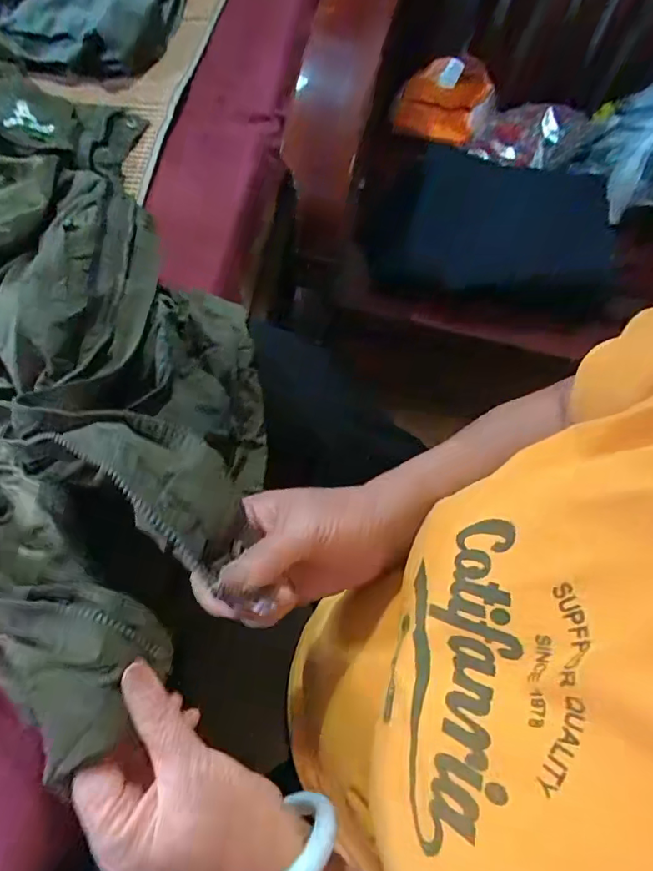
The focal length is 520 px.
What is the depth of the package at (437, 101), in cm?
80.9
